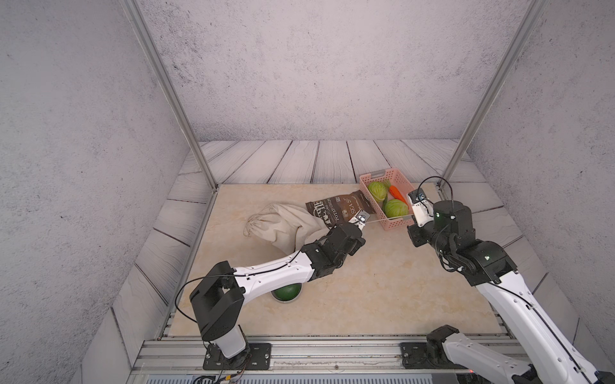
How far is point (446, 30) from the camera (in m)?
0.774
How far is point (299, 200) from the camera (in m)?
1.182
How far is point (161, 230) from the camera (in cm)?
85.9
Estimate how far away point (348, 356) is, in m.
0.757
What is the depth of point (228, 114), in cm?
98.4
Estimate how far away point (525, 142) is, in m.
0.782
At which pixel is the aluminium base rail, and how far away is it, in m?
(344, 354), 0.758 m
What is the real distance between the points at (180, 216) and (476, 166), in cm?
124.6
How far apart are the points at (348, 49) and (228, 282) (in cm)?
80.3
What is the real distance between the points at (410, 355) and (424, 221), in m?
0.445
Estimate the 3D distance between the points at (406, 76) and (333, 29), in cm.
30.9
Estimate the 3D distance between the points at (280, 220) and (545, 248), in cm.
86.2
